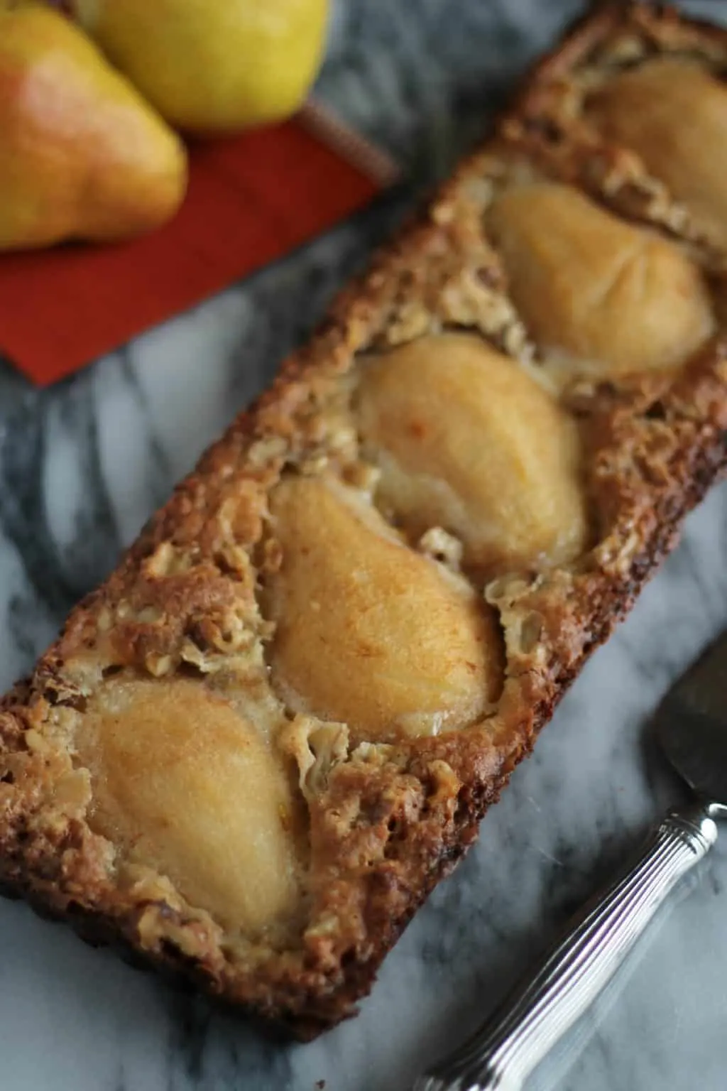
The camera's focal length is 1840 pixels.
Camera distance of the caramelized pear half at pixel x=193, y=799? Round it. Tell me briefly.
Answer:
44 centimetres.
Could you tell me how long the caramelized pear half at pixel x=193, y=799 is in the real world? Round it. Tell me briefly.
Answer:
I'd say 7 centimetres.
